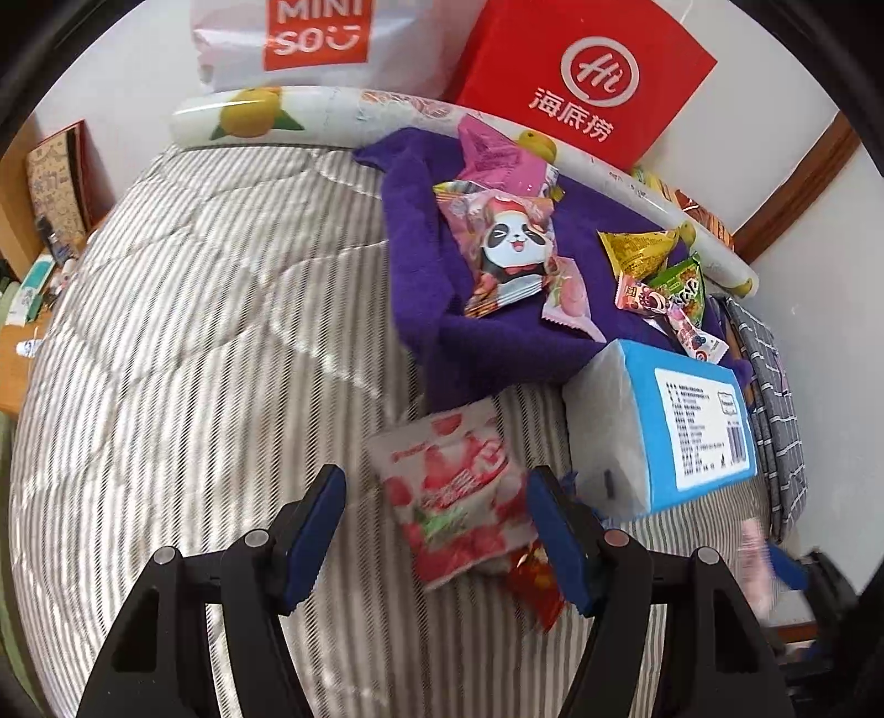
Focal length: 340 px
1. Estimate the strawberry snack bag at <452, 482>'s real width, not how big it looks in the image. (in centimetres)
Something like 5.6 centimetres.
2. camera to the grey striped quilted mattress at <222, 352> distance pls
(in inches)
The depth is 5.8 inches.
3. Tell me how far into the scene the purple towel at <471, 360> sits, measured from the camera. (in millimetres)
It's roughly 149 millimetres from the lens.
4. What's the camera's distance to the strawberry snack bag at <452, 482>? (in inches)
The depth is 5.5 inches.
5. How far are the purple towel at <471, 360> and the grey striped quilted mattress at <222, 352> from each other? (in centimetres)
It's about 12.3 centimetres.
